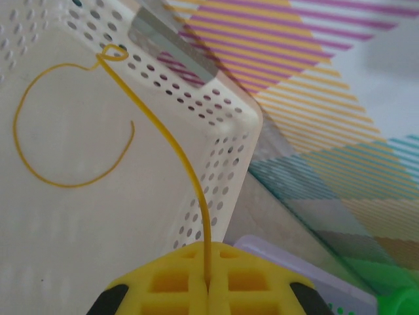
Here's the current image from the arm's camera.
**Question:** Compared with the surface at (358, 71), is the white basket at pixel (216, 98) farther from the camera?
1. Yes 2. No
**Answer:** 1.

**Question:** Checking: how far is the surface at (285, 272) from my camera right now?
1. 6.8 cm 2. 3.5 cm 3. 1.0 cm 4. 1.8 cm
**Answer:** 1.

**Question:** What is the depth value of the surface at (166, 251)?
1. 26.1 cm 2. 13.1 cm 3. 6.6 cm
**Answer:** 1.

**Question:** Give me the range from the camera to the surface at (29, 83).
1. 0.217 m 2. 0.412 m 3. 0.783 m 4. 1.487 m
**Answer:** 1.

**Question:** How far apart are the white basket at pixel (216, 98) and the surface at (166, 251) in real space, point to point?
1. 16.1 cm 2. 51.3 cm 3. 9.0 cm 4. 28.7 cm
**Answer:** 1.

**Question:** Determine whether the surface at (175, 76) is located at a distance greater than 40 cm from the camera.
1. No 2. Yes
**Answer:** 1.

